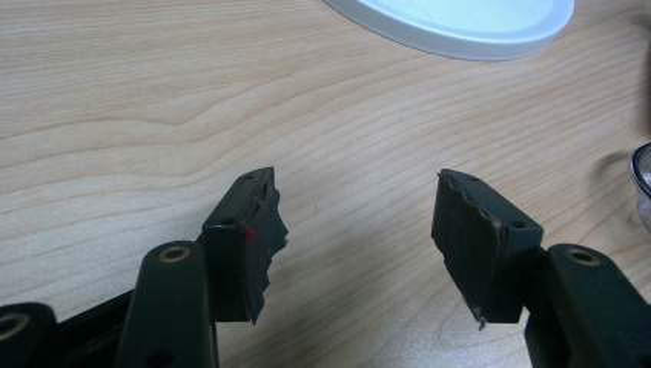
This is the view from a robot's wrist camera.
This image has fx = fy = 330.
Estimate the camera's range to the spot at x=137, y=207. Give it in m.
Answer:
0.118 m.
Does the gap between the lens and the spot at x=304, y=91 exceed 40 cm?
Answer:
No.
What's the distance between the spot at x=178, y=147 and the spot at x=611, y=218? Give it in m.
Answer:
0.196 m.
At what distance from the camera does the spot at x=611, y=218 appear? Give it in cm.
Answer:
15.5 cm.
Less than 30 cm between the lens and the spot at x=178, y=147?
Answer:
Yes.
